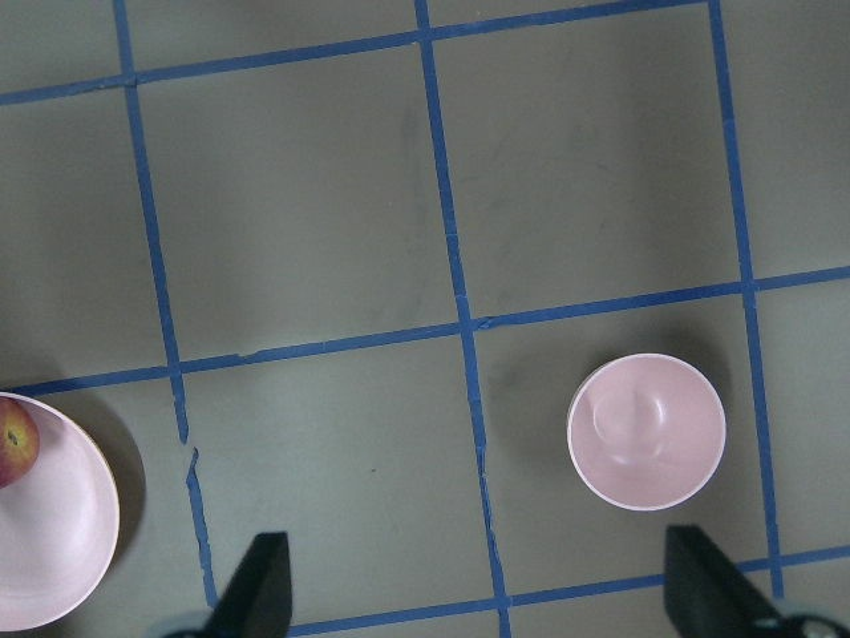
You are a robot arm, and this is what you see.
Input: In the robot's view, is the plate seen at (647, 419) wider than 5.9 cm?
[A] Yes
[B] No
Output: A
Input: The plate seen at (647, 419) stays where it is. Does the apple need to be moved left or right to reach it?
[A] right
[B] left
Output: A
